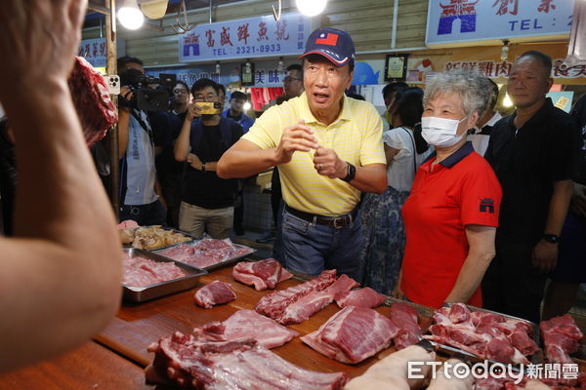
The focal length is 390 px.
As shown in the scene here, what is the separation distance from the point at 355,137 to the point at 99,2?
7.04ft

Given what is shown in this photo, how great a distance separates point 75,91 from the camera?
160cm

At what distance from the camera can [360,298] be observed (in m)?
2.19

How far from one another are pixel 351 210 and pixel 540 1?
17.0 feet

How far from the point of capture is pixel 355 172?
2705mm

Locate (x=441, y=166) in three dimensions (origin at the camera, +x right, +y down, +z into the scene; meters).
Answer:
(0.98, -0.19, 2.59)

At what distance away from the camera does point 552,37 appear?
19.4ft

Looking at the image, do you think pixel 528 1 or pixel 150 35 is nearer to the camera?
pixel 528 1

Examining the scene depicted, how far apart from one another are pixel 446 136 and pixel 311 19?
6.73 m

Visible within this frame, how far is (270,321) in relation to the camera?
1.92 m

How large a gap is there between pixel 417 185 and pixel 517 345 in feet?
4.37

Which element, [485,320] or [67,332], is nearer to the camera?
[67,332]

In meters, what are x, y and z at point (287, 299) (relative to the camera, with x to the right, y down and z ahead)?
(-0.03, 0.58, 2.16)

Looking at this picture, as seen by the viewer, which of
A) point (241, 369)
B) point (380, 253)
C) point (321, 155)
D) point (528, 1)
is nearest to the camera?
point (241, 369)

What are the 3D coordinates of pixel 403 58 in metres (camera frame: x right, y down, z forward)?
(2.17, -2.68, 7.68)

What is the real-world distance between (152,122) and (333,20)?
5160 millimetres

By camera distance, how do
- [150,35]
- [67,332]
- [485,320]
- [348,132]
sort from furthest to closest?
[150,35] > [348,132] > [485,320] > [67,332]

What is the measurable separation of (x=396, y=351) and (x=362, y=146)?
1645 millimetres

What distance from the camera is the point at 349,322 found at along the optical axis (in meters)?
1.84

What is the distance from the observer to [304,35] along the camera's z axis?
8375mm

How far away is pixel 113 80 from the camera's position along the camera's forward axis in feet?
8.69

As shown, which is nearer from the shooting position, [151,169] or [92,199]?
[92,199]

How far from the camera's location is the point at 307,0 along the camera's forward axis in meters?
4.13
